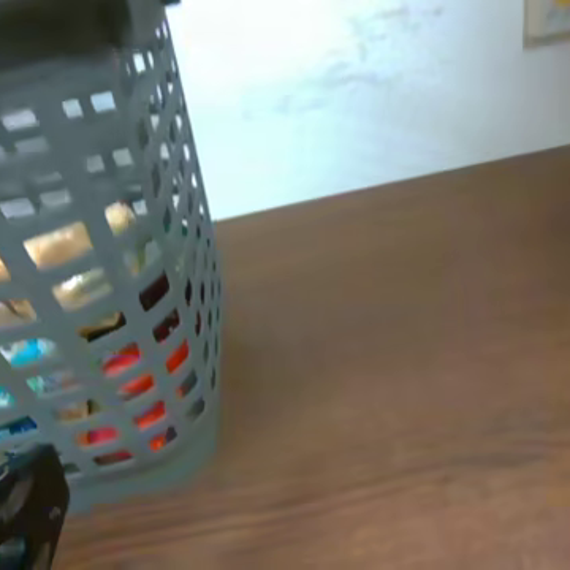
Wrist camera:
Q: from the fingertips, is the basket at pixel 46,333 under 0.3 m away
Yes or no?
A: Yes.
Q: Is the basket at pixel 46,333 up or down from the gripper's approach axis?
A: Down.
